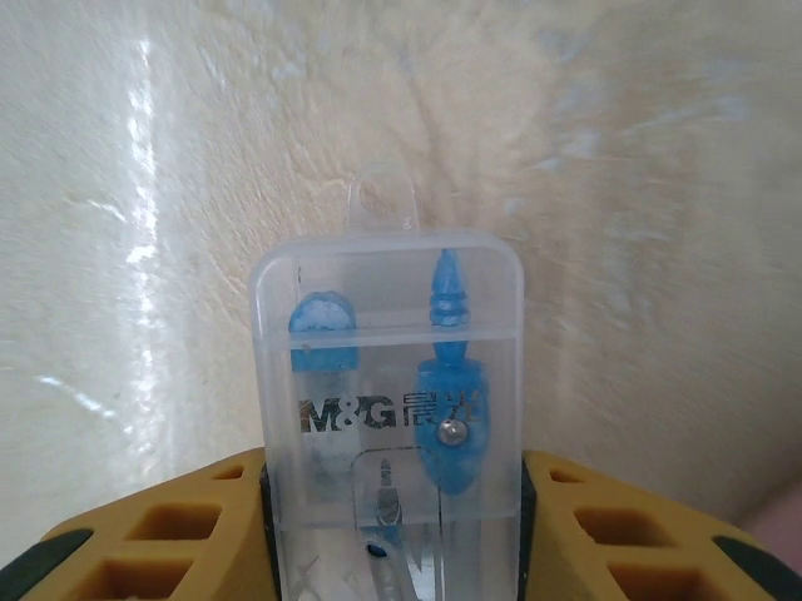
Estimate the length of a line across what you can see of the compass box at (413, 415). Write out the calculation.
Physical size ≈ 4.4 cm
Endpoints: (261, 415), (521, 415)
Apparent size = 521 − 261 = 260 px
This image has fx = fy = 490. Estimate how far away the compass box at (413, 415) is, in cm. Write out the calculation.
Depth = focal length × physical size / apparent size = 490 × 4.4 / 260 = 8.3 cm
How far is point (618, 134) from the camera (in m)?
0.105
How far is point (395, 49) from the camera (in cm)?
9.9
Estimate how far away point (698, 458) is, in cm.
12.0
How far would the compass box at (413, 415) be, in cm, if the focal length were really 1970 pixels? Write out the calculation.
Depth = focal length × physical size / apparent size = 1970 × 4.4 / 260 = 33.3 cm
